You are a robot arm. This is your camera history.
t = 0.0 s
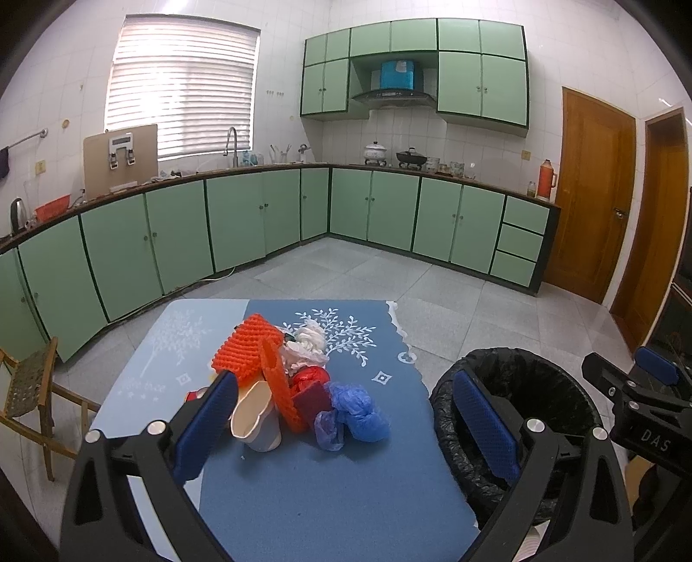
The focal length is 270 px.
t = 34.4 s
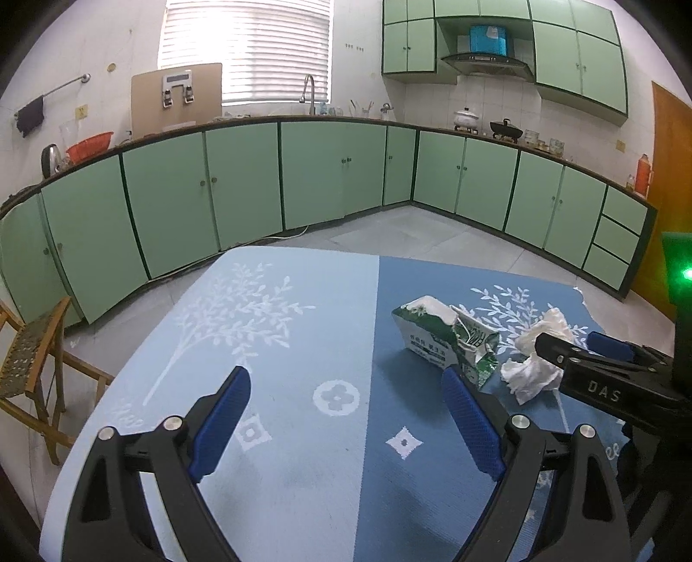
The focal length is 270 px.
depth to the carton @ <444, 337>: 0.15 meters
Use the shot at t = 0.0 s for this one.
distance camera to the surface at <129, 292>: 1.21 meters
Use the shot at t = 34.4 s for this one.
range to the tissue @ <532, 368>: 0.16 meters
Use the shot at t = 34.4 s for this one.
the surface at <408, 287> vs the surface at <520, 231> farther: the surface at <520, 231>
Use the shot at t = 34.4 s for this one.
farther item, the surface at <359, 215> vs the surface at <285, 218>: the surface at <359, 215>
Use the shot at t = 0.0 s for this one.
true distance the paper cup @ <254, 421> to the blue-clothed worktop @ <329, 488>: 0.12 meters
